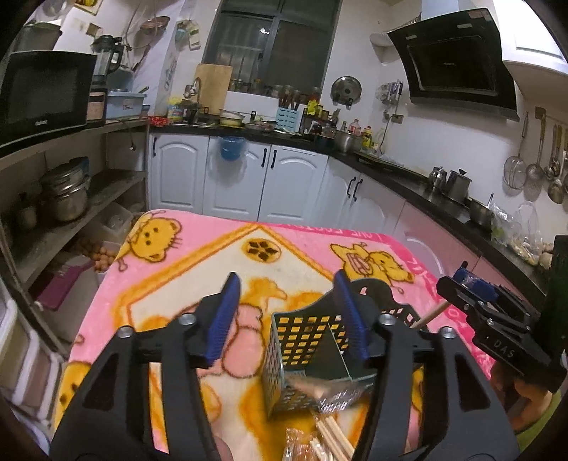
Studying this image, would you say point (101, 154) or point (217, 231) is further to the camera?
point (101, 154)

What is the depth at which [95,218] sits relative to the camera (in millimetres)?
820

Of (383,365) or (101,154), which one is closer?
(383,365)

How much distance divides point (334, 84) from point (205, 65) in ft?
3.83

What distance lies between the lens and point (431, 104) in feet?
3.48

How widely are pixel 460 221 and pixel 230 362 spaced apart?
2.200ft

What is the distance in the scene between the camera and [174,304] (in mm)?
301

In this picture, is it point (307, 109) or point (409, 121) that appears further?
point (307, 109)

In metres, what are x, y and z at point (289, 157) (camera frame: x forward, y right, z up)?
(1.431, 0.037, 0.458)

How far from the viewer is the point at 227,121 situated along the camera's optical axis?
4.930 feet

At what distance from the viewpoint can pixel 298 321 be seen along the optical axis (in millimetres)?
207

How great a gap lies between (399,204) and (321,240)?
0.44m

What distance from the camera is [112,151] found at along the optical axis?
44.13 inches

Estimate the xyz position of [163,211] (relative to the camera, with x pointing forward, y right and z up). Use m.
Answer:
(0.525, -0.323, 0.039)

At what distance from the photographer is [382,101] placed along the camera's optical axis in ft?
5.35

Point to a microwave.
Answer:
[43, 96]

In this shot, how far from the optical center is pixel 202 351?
6.3 cm

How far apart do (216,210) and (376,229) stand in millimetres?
1093
